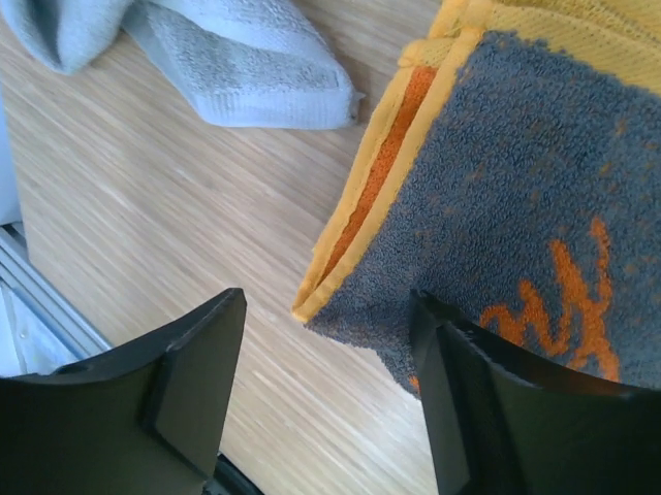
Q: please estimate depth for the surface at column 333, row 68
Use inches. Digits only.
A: 5.4
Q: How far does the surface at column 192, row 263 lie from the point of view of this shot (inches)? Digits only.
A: 9.6
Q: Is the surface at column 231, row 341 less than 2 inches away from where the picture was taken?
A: no
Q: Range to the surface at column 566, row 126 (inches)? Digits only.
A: 4.1
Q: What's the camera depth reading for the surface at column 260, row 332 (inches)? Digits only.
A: 9.2
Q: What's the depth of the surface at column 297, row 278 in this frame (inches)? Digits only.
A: 7.9
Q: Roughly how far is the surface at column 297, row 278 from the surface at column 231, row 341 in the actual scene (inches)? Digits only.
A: 2.9
